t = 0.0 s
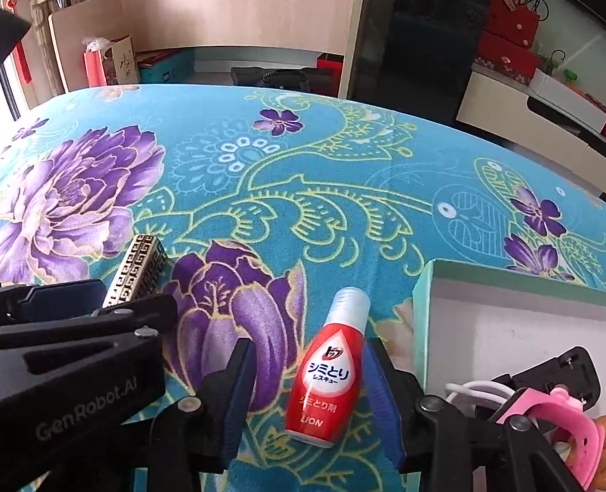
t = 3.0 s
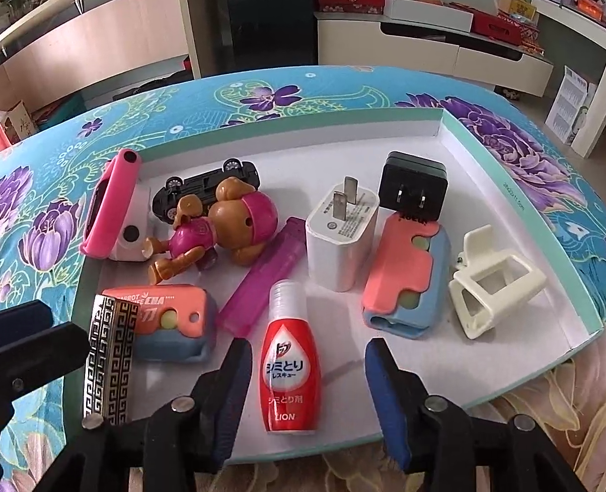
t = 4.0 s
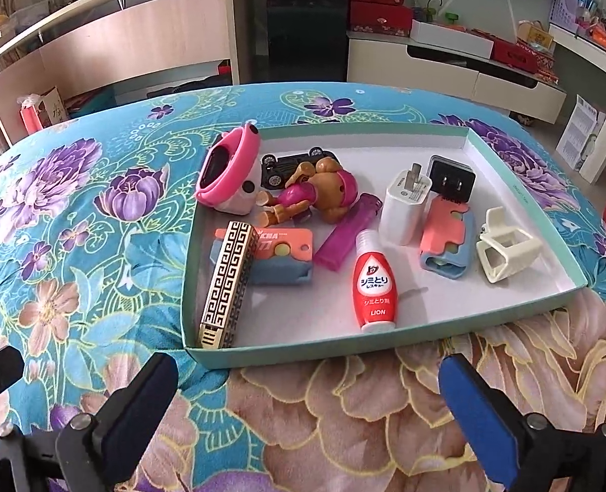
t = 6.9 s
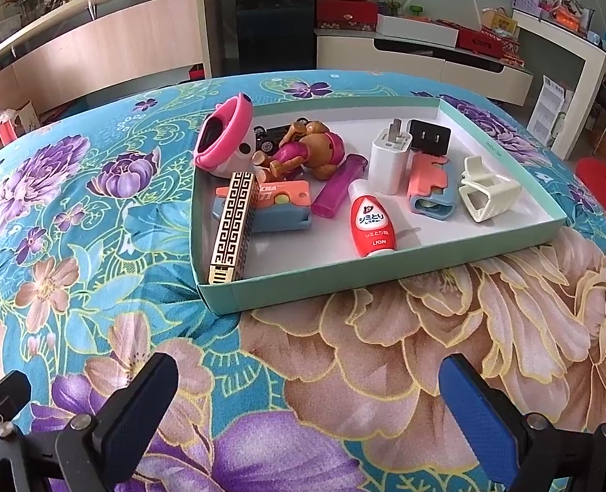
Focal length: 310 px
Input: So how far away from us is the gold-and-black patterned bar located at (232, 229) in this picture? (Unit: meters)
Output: Roughly 0.181 m from the viewpoint.
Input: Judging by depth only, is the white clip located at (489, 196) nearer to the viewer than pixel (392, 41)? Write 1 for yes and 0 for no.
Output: 1
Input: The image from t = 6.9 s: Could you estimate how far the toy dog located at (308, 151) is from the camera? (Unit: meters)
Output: 0.236 m, roughly.
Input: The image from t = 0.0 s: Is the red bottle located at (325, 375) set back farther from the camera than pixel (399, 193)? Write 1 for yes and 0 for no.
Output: 0
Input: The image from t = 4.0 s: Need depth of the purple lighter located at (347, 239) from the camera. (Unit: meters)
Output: Around 0.224 m.
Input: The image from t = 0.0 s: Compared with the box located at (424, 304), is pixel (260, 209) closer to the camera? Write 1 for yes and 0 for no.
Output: 0
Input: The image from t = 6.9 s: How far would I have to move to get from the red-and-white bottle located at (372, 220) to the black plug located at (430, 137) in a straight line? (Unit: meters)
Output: It comes to 0.115 m.
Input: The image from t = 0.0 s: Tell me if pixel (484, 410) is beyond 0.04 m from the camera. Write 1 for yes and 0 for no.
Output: 1
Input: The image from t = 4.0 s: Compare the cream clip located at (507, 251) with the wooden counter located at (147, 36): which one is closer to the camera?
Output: The cream clip is nearer the lens.
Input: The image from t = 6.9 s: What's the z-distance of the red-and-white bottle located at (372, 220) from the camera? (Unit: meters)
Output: Close to 0.199 m.
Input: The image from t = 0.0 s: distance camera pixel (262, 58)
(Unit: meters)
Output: It's about 1.354 m away.
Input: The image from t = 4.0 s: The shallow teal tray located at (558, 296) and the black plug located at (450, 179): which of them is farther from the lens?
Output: the black plug
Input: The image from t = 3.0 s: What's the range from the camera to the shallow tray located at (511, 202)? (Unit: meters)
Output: Its depth is about 0.187 m.
